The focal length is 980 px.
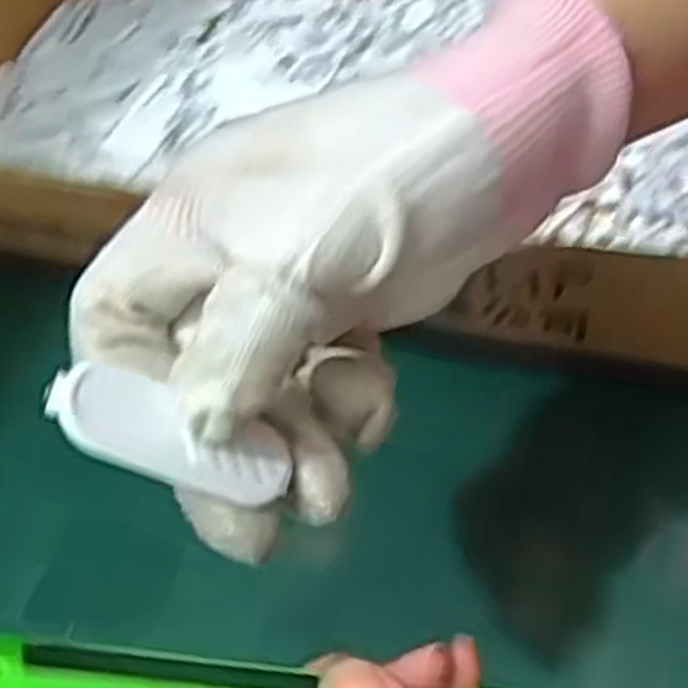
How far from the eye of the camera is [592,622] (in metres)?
0.324

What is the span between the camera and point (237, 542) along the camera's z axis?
0.211 meters

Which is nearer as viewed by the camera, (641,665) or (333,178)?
(333,178)

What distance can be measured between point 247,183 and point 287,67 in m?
0.289

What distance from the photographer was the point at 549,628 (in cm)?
32.5

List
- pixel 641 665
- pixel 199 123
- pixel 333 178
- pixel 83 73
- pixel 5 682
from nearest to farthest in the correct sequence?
pixel 5 682 → pixel 333 178 → pixel 641 665 → pixel 199 123 → pixel 83 73

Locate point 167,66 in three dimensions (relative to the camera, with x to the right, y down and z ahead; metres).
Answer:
(-0.085, -0.136, 0.486)

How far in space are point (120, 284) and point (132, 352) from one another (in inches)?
0.58

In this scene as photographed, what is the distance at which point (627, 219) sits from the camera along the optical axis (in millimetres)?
377

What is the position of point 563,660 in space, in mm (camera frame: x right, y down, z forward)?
(70, 100, 319)

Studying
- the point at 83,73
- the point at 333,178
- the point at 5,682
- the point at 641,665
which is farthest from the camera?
the point at 83,73

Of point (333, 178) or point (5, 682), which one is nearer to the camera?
point (5, 682)

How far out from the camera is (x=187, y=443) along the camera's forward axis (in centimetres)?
20.5

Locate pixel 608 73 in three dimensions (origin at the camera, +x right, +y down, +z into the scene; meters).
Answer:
(0.061, -0.062, 0.216)

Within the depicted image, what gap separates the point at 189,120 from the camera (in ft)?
1.462

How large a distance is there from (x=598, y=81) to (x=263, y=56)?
0.298m

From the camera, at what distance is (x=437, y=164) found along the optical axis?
0.195m

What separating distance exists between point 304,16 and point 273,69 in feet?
0.163

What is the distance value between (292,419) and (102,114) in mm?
297

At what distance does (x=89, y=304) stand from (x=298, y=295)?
5.2 centimetres

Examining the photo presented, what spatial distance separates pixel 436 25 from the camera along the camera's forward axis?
475mm

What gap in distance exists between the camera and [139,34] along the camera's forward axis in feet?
1.699

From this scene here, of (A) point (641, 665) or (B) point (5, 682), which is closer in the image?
(B) point (5, 682)
